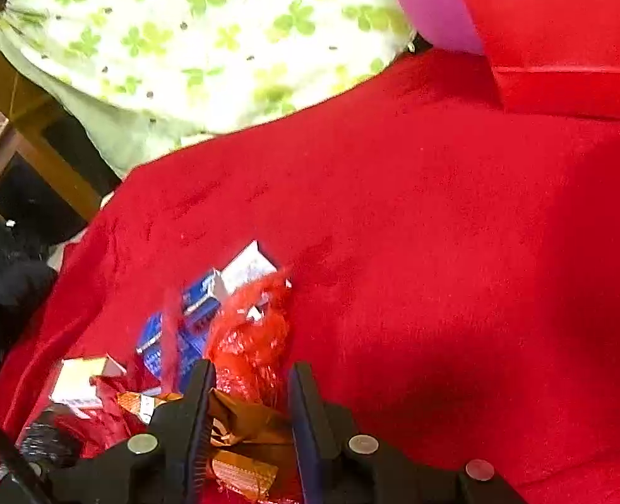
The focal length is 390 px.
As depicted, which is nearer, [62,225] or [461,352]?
[461,352]

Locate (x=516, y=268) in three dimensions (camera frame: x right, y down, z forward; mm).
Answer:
(119, 8, 200)

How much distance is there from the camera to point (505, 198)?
0.24m

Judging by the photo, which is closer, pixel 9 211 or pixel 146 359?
pixel 146 359

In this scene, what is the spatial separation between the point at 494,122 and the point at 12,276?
2.761ft

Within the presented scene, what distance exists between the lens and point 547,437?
0.428 feet

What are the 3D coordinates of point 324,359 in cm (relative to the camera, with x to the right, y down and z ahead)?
(1.0, 6.7, 23.7)

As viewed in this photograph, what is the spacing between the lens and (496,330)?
183mm

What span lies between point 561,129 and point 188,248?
1.500 feet

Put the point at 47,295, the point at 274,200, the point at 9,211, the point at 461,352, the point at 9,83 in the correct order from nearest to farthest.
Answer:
1. the point at 461,352
2. the point at 274,200
3. the point at 47,295
4. the point at 9,83
5. the point at 9,211

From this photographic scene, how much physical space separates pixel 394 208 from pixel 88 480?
27.7 centimetres

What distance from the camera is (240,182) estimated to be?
55.2cm

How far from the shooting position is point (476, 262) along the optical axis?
22.0cm

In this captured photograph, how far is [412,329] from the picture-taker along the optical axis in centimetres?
21.5

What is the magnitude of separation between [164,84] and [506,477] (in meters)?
0.90

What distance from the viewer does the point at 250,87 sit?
74.2 centimetres

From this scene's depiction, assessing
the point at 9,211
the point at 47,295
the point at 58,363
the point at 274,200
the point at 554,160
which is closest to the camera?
the point at 554,160

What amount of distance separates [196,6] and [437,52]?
1.898ft

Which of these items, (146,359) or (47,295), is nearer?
(146,359)

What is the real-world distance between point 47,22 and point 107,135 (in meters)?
0.40

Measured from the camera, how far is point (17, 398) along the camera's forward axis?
17.71 inches

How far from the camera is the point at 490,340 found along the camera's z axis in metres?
0.18

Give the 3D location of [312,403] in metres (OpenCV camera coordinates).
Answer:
(0.002, 0.038, 0.094)
